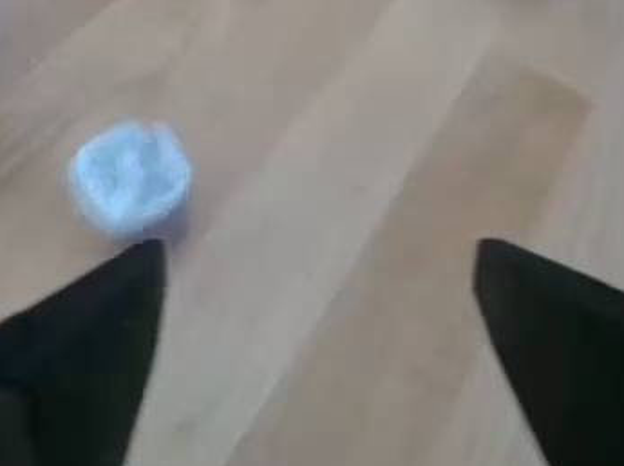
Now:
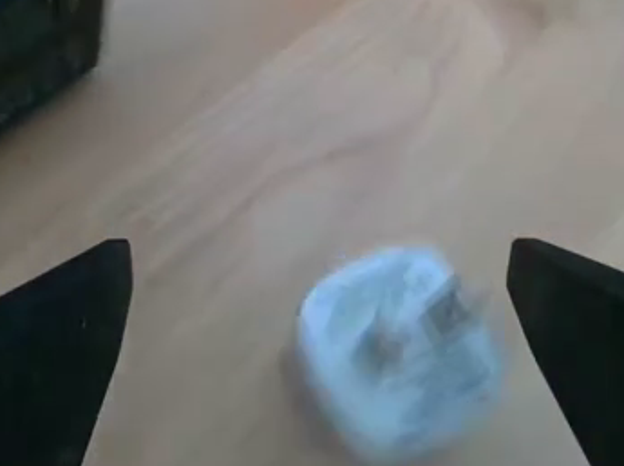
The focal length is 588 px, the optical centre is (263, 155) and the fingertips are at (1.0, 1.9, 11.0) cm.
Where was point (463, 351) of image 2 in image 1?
[163, 165]
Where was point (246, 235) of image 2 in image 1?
[58, 151]
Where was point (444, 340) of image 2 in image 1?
[152, 162]
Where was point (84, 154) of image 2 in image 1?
out of view
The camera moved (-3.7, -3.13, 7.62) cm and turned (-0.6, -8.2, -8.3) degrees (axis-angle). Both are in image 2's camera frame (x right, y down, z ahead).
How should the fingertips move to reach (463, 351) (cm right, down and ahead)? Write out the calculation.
Same point in image 1: (163, 165)
Lens distortion: small
Without the rotation = (163, 165) rotated by (0.6, 8.2, 8.3) degrees = (248, 150)
Disparity in x = 248 − 463 = -215 px
Pixels from centre = 248 − 263 = -15 px
Depth = (focal length × move right − pixels from centre × move ahead) ÷ disparity = (588 × (-3.7) − (-15) × 7.62) ÷ (-215) = (-2175.6 − (-114.3)) ÷ (-215) = -2061.3 ÷ (-215) = 9.6 cm
Right of the camera = (x − centre x) × depth ÷ focal length = (463 − 263) × 9.6 ÷ 588 = 3.3 cm
Down from the camera = (y − centre y) × depth ÷ focal length = (351 − 155) × 9.6 ÷ 588 = 3.2 cm
Offset = (right, down, depth) − fingertips = (3.3, 3.2, 9.6) − (1.0, 1.9, 11.0) = (2.3, 1.3, -1.4) cm
Between the fingers? maybe
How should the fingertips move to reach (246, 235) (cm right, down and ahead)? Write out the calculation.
Same point in image 1: (58, 151)
Lens distortion: small
Without the rotation = (58, 151) rotated by (0.6, 8.2, 8.3) degrees = (151, 123)
Disparity in y = 123 − 235 = -112 px
Pixels from centre = 123 − 155 = -32 px
Depth = (focal length × move down − pixels from centre × move ahead) ÷ disparity = (588 × (-3.13) − (-32) × 7.62) ÷ (-112) = (-1840.44 − (-243.84)) ÷ (-112) = -1596.6 ÷ (-112) = 14.3 cm
Right of the camera = (x − centre x) × depth ÷ focal length = (246 − 263) × 14.3 ÷ 588 = -0.4 cm
Down from the camera = (y − centre y) × depth ÷ focal length = (235 − 155) × 14.3 ÷ 588 = 1.9 cm
Offset = (right, down, depth) − fingertips = (-0.4, 1.9, 14.3) − (1.0, 1.9, 11.0) = (-1.4, 0.0, 3.3) cm
Between the fingers? no
